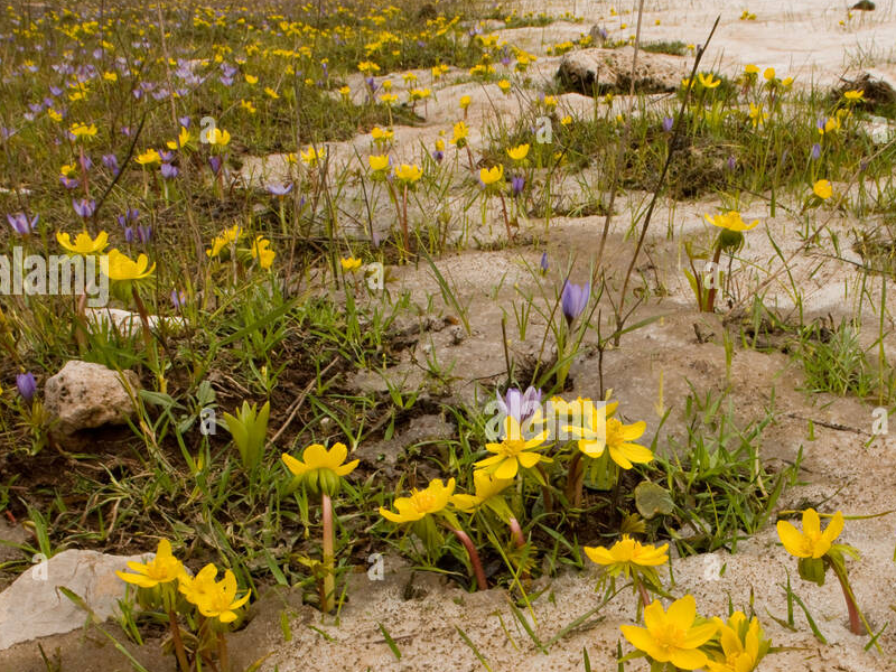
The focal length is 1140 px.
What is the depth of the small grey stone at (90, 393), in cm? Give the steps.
Endpoints: (43, 404), (139, 405)
True size ≈ 4.2 cm
Apparent size = √((139 - 43)² + (405 - 404)²) = 96 px
Distance from the camera = focal length · true size / apparent size = 1140 · 4.2 / 96 = 49.9 cm
